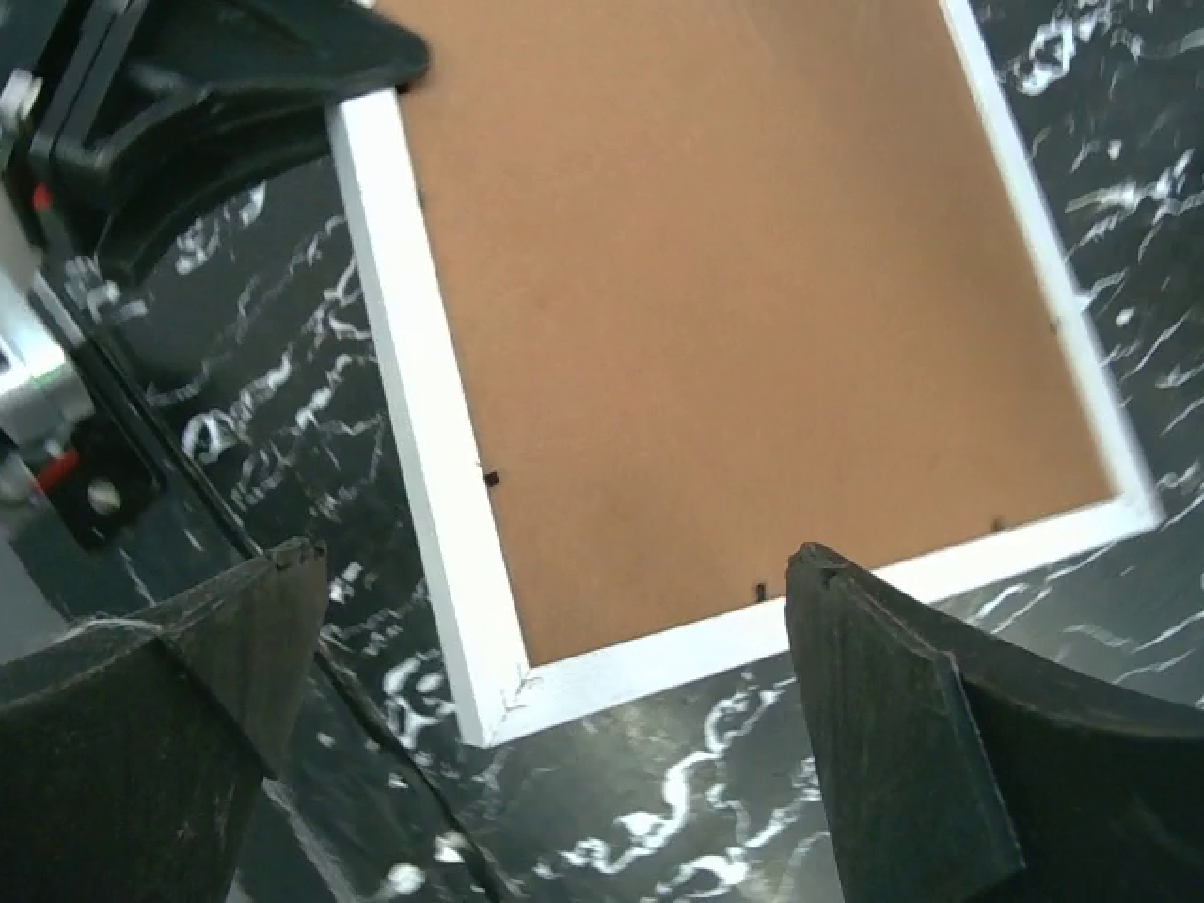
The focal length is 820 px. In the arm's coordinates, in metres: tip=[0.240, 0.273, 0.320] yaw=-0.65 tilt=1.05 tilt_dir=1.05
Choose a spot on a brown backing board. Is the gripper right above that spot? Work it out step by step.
Brown backing board: pixel (753, 337)
Spot straight below the gripper: (641, 571)
Offset right in the picture ~ 0.038 m
Offset up in the picture ~ 0.084 m
Picture right, in the arm's axes = (cos(yaw), sin(yaw)) = (cos(-0.65), sin(-0.65)) = (0.796, -0.605)
Picture up, in the arm's axes = (-sin(yaw), cos(yaw)) = (0.605, 0.796)
Move = offset right * picture right + offset up * picture up = 0.038 * (0.796, -0.605) + 0.084 * (0.605, 0.796) = (0.081, 0.044) m
Target = tip + move = (0.240, 0.273) + (0.081, 0.044) = (0.321, 0.317) m
Length of the move = sqrt(0.081**2 + 0.044**2) = 0.092 m
Lined up (within 0.02 m)? 0.092 >= 0.02, so no
